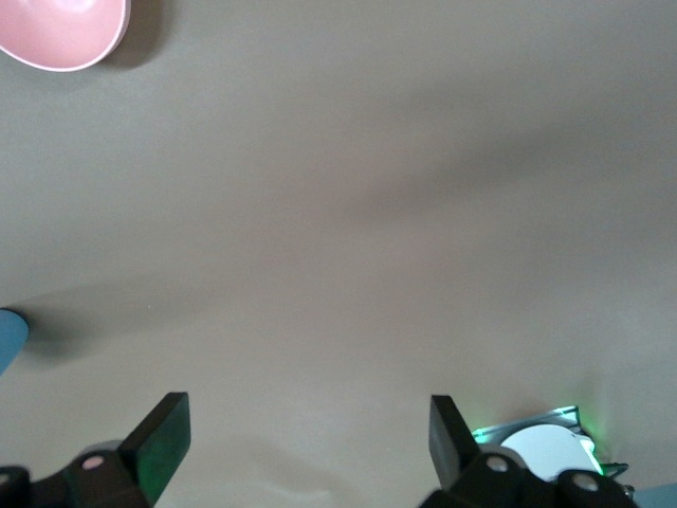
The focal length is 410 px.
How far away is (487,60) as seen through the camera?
0.425m

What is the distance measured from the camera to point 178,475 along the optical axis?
67.4 centimetres

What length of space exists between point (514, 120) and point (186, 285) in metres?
0.438

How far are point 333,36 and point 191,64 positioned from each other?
145 millimetres

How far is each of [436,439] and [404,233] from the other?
38.0 cm

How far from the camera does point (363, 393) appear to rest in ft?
2.027

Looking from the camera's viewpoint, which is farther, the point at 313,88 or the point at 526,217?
the point at 526,217

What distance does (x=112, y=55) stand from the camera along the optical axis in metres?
0.403

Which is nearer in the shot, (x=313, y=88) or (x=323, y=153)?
(x=313, y=88)

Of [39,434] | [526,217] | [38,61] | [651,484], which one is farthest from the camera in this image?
[651,484]

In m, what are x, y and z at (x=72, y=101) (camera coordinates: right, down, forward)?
(-0.278, -0.160, 0.419)

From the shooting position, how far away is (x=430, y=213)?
0.496 m

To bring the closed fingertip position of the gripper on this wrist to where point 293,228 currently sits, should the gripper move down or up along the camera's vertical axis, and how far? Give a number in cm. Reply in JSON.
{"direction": "up", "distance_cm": 9.3}

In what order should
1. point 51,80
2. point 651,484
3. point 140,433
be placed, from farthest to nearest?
point 651,484
point 51,80
point 140,433

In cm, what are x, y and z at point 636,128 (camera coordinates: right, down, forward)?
(33.8, -14.6, 46.4)

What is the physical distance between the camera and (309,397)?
615 mm

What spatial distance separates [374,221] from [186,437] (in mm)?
378

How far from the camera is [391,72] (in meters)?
0.425

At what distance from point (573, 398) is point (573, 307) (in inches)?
7.12

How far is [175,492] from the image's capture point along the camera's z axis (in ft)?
2.269

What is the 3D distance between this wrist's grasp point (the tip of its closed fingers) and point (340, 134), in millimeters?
344

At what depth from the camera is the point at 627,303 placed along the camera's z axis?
0.573 m

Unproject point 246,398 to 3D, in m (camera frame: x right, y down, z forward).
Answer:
(-0.140, 0.213, 0.608)

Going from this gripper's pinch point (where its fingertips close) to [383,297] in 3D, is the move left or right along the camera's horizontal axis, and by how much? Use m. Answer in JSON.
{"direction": "right", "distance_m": 0.067}

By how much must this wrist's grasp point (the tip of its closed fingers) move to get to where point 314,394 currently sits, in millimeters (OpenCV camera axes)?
(-29, 148, 448)

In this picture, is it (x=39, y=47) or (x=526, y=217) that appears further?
(x=526, y=217)

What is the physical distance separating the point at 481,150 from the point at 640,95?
181 millimetres
